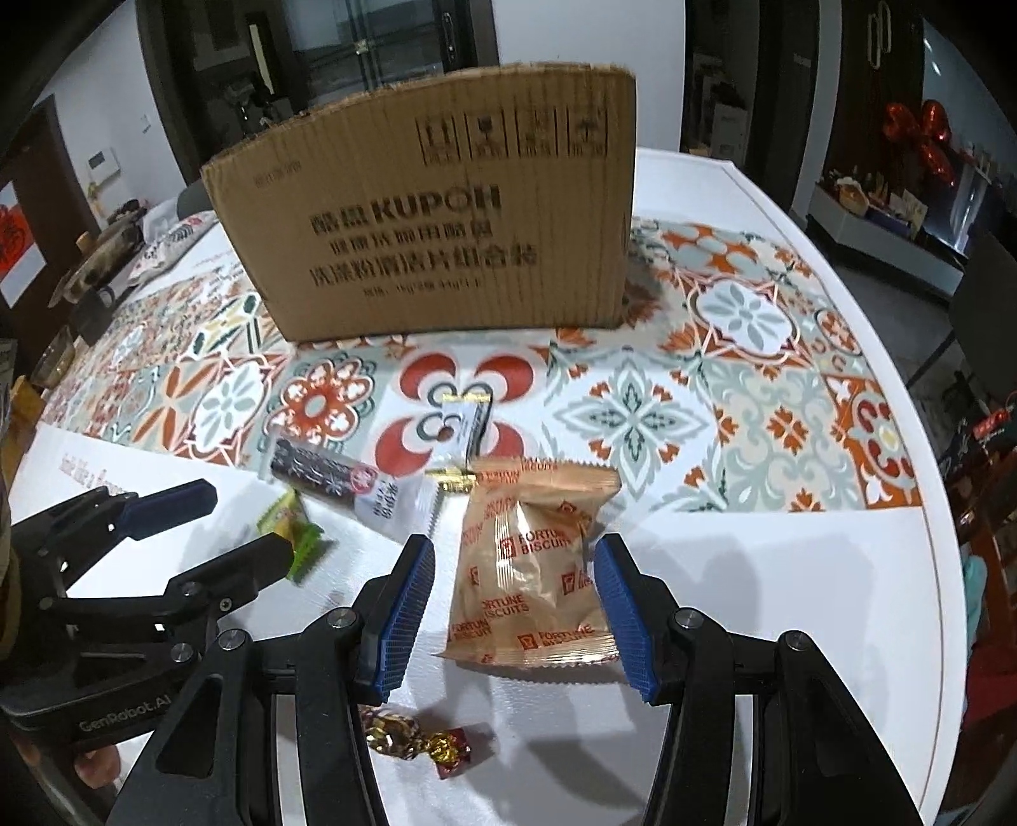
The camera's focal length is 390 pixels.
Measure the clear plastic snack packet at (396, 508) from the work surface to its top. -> It stands 19mm high.
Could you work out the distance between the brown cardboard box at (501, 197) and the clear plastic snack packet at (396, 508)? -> ~149mm
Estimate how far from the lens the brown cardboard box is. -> Depth: 158mm.
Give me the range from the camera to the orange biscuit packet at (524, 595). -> I'd estimate 118mm.
